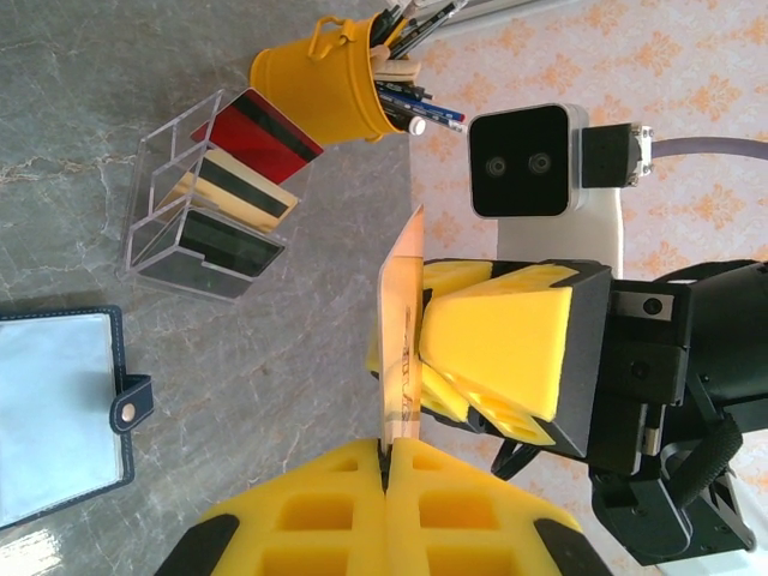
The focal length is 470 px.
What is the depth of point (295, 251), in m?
0.454
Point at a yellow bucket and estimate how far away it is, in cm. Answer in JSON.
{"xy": [316, 78], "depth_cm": 37.0}
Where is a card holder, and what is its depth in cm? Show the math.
Location: (73, 407)
Endpoints: (76, 310), (76, 503)
Span in pixels = 503 - 310 = 193 px
True span: about 10.1 cm
Depth = focal length * true span / span in pixels = 470 * 10.1 / 193 = 24.6 cm
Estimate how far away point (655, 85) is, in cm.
62.8
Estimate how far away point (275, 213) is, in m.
0.348
